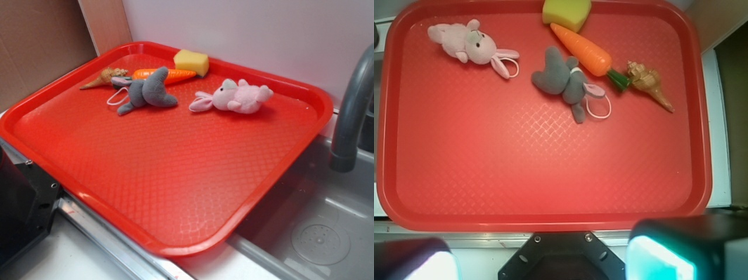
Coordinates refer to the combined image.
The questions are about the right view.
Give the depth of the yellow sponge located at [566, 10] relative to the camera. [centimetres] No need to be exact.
27 centimetres.

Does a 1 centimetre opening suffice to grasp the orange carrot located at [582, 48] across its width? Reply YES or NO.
NO.

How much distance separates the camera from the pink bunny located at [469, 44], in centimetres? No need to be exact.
26 centimetres.

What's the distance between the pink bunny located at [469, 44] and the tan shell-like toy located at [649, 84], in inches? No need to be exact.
8 inches.

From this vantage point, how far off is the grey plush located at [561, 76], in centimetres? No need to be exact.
25 centimetres.

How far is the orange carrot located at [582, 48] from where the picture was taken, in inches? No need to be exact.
11 inches.

